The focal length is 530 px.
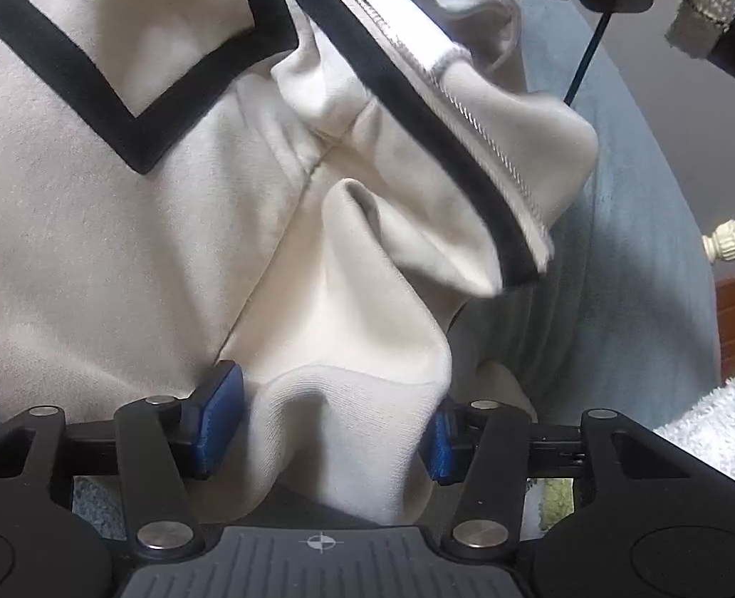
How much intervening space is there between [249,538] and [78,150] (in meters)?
0.106

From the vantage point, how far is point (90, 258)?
0.390 ft

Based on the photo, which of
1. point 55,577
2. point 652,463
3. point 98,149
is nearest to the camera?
point 55,577

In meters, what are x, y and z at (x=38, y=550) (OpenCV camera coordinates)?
(-0.040, 0.032, 0.052)

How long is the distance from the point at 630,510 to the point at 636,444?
0.085 feet

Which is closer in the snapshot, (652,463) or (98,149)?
(652,463)

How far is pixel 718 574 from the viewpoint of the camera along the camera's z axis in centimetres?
5.0

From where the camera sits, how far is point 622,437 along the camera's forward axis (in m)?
0.091

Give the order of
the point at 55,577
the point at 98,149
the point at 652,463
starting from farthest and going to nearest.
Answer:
the point at 98,149 → the point at 652,463 → the point at 55,577

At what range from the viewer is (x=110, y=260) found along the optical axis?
12.2cm

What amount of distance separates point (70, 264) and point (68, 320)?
0.045ft

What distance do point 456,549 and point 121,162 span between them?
0.120 m

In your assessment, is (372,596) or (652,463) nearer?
(372,596)

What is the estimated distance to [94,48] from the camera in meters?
0.121

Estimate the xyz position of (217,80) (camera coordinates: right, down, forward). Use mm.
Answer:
(-46, -68, 151)

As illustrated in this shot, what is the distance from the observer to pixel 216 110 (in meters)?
0.150

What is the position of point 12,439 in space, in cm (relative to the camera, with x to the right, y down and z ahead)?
(-6.3, 2.7, 7.9)

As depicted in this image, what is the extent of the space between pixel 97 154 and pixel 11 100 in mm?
28

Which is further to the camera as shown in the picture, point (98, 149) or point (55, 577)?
point (98, 149)

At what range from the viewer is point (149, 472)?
0.076 m

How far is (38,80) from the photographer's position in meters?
0.111

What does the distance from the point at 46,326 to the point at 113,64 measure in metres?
0.074

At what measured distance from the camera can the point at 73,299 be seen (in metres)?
0.115
